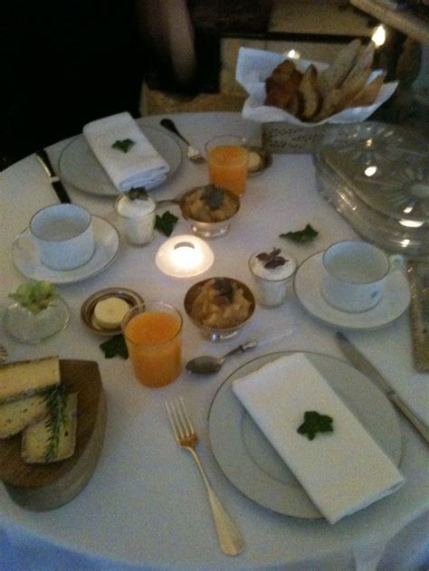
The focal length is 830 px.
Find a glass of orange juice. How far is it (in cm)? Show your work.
Location: (154, 342)
Opposite edges: (149, 303), (159, 385)
Apparent span = sqrt((159 - 149)^2 + (385 - 303)^2) = 83 px
Actual span ≈ 11.0 cm
Distance from the camera = focal length * actual span / apparent span = 830 * 11.0 / 83 = 110.0 cm
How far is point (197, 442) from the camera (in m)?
1.048
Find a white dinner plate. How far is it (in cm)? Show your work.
Location: (261, 454)
Opposite edges: (217, 461), (386, 398)
Apparent span = sqrt((386 - 217)^2 + (461 - 398)^2) = 180 px
Actual span ≈ 22.3 cm
Distance from the camera = focal length * actual span / apparent span = 830 * 22.3 / 180 = 102.8 cm
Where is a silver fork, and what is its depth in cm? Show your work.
Location: (218, 510)
Opposite edges: (171, 402), (236, 554)
Apparent span = sqrt((236 - 171)^2 + (554 - 402)^2) = 165 px
Actual span ≈ 19.5 cm
Distance from the camera = focal length * actual span / apparent span = 830 * 19.5 / 165 = 98.1 cm
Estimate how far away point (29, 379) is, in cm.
102.6
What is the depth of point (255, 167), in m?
1.520
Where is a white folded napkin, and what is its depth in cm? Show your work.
Location: (325, 456)
Opposite edges: (260, 369), (372, 501)
Apparent span = sqrt((372 - 260)^2 + (501 - 369)^2) = 173 px
Actual span ≈ 21.1 cm
Distance from the camera = focal length * actual span / apparent span = 830 * 21.1 / 173 = 101.2 cm
